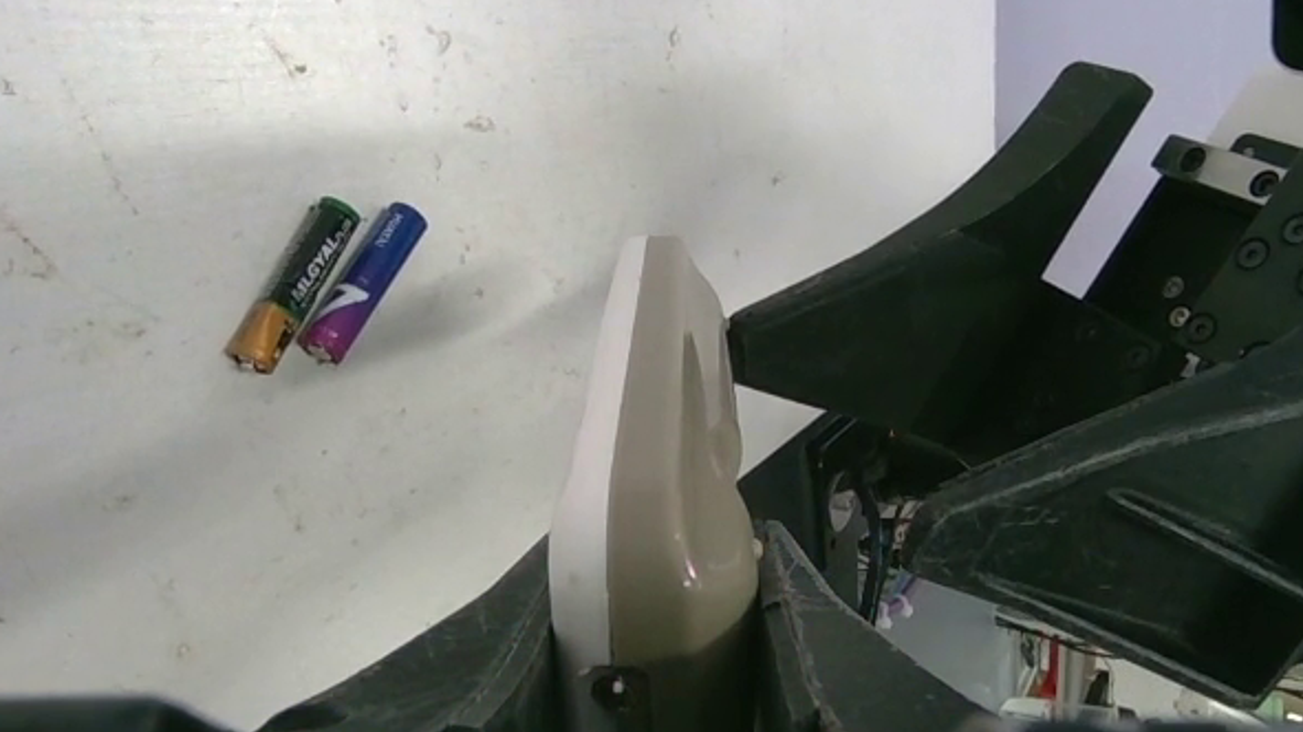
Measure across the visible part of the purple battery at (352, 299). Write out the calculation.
Actual span: about 4.4 cm
Edge pixels: (315, 358), (410, 207)
Span in pixels = sqrt((410 - 315)^2 + (358 - 207)^2) = 178 px
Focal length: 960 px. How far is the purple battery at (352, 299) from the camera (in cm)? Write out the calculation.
Depth = focal length * actual span / span in pixels = 960 * 4.4 / 178 = 23.7 cm
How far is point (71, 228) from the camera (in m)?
0.176
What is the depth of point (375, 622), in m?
0.248
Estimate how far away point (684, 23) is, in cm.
33.8
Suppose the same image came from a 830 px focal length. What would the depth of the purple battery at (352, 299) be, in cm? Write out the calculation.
Depth = focal length * actual span / span in pixels = 830 * 4.4 / 178 = 20.5 cm
